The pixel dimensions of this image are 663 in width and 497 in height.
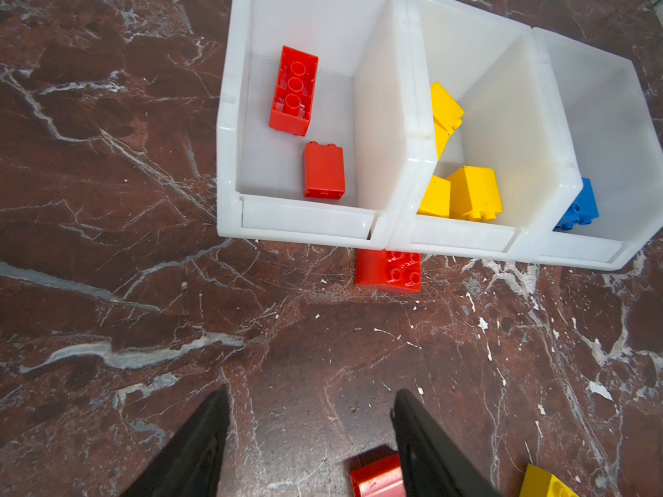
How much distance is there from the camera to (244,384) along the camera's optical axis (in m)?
0.19

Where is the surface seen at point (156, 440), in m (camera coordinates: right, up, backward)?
(-0.107, -0.110, -0.164)

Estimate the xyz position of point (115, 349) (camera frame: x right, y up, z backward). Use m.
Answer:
(-0.137, -0.060, -0.168)

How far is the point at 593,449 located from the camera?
26.2 cm

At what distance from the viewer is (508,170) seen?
0.826 feet

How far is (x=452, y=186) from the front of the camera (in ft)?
0.86

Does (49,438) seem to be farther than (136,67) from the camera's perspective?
No

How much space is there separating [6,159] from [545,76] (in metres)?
0.40

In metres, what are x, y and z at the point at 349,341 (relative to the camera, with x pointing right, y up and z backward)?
(0.013, -0.066, -0.217)

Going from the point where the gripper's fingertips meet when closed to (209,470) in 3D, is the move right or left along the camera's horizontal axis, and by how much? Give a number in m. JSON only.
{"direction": "left", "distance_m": 0.028}

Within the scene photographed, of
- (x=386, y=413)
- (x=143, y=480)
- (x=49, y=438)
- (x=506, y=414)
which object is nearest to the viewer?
(x=143, y=480)

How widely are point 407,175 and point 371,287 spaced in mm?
90

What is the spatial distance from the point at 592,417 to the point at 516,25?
32.7 cm

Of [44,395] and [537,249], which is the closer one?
[44,395]

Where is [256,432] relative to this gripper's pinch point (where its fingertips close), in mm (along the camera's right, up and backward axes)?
(-42, -63, -88)

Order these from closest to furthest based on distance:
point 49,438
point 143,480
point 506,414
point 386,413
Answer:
point 143,480, point 49,438, point 386,413, point 506,414

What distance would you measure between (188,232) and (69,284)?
0.08 m

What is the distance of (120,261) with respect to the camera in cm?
17.9

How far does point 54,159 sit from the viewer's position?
0.594 feet

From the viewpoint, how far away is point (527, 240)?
236mm

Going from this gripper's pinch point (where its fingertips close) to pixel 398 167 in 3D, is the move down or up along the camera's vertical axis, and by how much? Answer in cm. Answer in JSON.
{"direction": "up", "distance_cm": 9.9}

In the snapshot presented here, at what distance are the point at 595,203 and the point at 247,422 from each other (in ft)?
1.19

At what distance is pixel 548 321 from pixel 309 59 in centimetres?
31.5

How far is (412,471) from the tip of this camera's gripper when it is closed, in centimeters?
3.4

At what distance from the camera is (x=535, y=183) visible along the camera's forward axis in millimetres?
228

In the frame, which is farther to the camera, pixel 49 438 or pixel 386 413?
pixel 386 413

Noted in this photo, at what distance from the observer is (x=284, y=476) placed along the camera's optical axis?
0.18 metres
